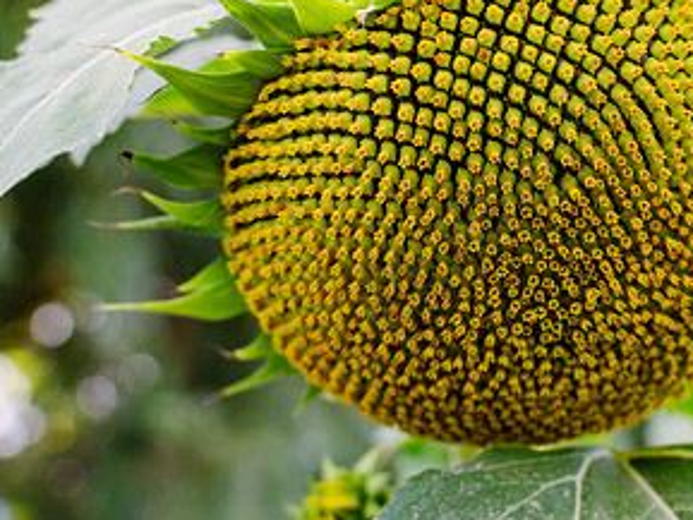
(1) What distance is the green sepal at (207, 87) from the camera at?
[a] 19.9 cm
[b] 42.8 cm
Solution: [b]
